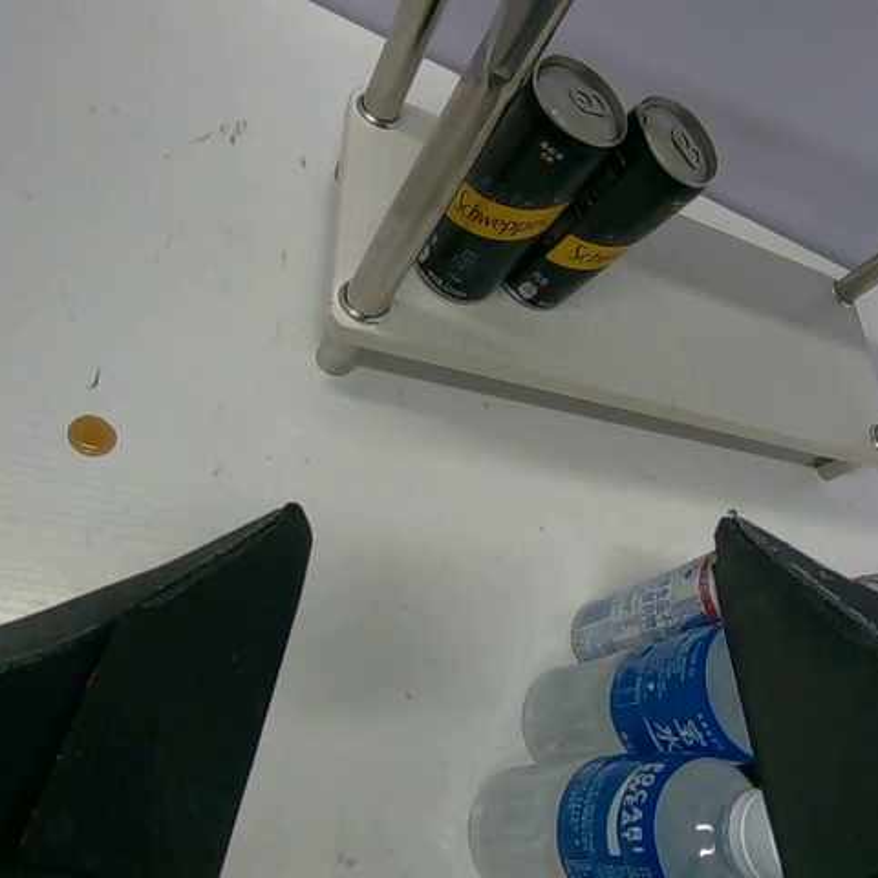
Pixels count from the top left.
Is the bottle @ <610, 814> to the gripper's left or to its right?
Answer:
right
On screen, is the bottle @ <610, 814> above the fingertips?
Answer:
no
